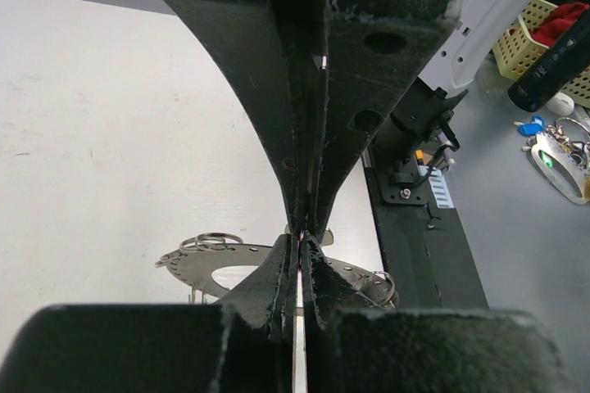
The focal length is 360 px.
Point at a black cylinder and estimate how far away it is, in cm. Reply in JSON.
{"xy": [568, 63], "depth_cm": 59.5}
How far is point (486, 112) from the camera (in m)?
0.639
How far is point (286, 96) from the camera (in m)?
0.093
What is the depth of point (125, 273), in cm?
35.5
